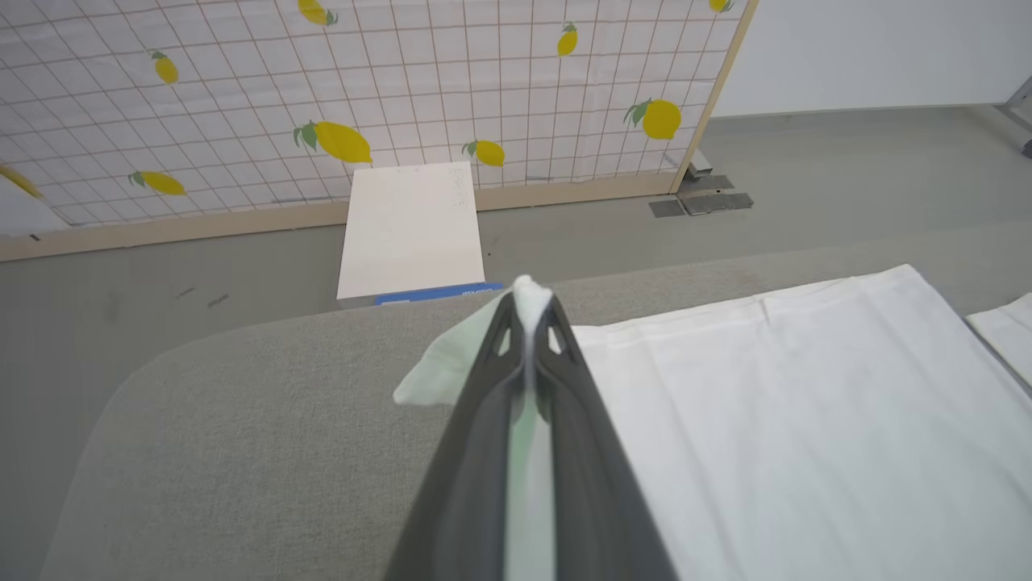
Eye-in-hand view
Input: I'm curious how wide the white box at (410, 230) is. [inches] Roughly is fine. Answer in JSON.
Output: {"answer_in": 9}
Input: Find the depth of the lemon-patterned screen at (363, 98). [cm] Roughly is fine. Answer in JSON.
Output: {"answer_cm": 64}
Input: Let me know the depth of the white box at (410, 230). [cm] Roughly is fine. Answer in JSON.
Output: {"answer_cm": 67}
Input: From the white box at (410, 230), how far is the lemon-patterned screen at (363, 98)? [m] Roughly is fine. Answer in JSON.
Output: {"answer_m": 0.23}
